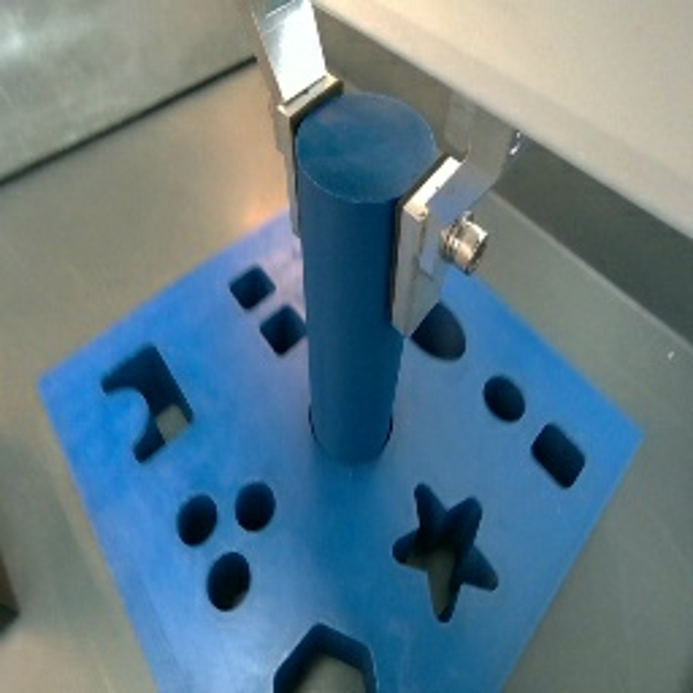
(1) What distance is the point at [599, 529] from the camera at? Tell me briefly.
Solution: Maybe 242 mm.
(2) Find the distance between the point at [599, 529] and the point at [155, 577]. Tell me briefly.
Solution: It comes to 238 mm.
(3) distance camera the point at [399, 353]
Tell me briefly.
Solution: 159 mm from the camera.
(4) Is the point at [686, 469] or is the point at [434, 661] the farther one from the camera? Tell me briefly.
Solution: My answer is the point at [686, 469].
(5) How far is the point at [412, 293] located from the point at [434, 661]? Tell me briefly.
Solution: About 115 mm apart.
